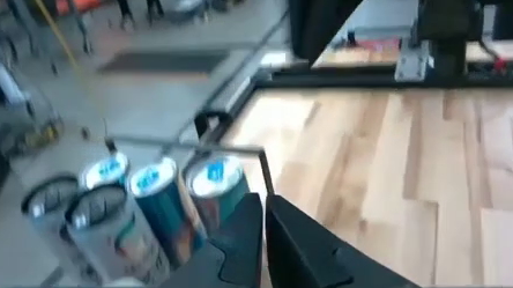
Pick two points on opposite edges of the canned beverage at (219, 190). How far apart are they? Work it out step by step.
True size ≈ 4.9 cm
Endpoints: (194, 203), (245, 179)
Apparent size = sqrt((245 - 194)^2 + (203 - 179)^2) = 56 px
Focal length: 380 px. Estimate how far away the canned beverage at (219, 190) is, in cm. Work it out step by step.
Depth = focal length * true size / apparent size = 380 * 4.9 / 56 = 33.3 cm
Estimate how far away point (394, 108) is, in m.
0.651
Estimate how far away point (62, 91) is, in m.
3.614
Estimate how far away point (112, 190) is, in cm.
31.4
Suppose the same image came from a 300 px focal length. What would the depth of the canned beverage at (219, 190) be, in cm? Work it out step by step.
Depth = focal length * true size / apparent size = 300 * 4.9 / 56 = 26.2 cm
